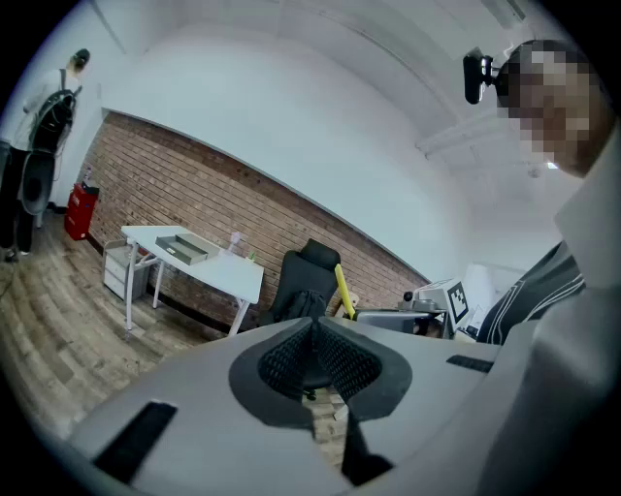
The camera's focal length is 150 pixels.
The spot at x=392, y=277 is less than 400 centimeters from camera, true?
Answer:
Yes
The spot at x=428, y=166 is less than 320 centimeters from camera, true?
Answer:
Yes
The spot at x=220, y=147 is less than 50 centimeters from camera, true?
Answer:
No
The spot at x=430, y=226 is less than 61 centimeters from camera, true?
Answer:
No
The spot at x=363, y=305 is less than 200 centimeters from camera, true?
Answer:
Yes
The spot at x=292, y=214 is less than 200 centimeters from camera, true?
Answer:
Yes
